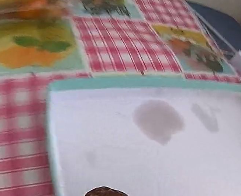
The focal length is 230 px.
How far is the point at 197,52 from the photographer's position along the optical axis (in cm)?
34.0

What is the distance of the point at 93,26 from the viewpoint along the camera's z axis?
1.002 ft

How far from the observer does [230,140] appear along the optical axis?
0.840ft

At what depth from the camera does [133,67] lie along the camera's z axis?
0.268m

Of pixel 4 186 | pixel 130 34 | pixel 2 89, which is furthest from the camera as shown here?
pixel 130 34

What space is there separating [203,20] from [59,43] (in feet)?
1.028

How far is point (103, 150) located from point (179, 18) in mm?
316

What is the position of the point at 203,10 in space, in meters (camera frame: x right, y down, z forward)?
(0.193, -0.211, 0.480)

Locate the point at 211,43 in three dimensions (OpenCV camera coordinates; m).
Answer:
(0.169, -0.108, 0.394)

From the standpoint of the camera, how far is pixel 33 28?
269 mm

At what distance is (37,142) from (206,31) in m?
0.372

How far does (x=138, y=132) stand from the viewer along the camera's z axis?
219mm

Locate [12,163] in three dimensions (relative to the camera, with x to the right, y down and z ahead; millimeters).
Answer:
(-90, 52, 169)

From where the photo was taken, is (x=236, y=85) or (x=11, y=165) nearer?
(x=11, y=165)

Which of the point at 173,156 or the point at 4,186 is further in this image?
the point at 173,156

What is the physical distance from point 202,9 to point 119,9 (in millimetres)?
236

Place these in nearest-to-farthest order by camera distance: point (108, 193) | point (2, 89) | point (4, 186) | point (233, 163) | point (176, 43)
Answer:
point (108, 193) < point (4, 186) < point (2, 89) < point (233, 163) < point (176, 43)

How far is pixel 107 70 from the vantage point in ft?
0.826

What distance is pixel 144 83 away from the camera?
0.229 metres

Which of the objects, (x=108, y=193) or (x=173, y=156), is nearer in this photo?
(x=108, y=193)

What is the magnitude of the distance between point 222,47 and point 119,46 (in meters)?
0.229

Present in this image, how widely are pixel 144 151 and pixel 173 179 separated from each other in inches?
1.53

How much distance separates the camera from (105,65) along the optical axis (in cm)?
25.6
